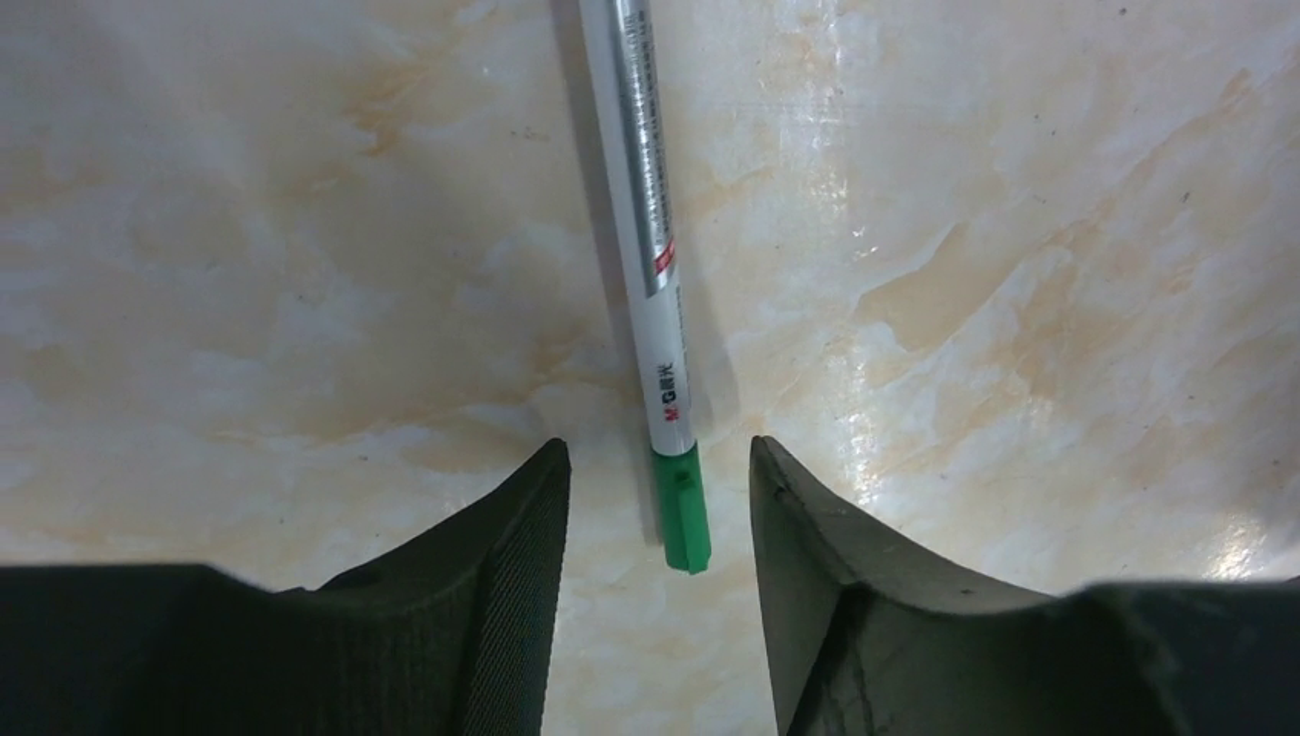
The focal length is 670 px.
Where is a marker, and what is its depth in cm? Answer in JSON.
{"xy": [629, 167], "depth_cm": 11.6}
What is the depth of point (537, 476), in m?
0.116
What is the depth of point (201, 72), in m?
0.096
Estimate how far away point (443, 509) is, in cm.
15.3
